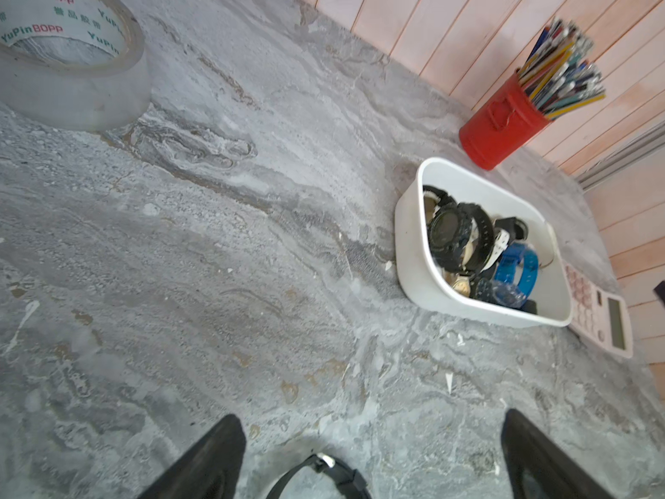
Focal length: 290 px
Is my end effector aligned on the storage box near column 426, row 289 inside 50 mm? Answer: Nope
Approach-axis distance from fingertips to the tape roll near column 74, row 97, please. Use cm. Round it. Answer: 16 cm or so.
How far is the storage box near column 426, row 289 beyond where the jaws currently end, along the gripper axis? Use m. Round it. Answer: 0.17 m from the fingertips.
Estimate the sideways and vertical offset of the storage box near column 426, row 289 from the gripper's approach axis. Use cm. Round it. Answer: Shift 5 cm right and 6 cm down.
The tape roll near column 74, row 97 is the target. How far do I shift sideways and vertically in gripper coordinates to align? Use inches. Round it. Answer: You'd move 8 in left and 4 in up.
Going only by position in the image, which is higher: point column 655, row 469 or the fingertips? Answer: The fingertips are higher in the image.
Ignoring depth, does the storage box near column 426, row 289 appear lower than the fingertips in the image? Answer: Nope.
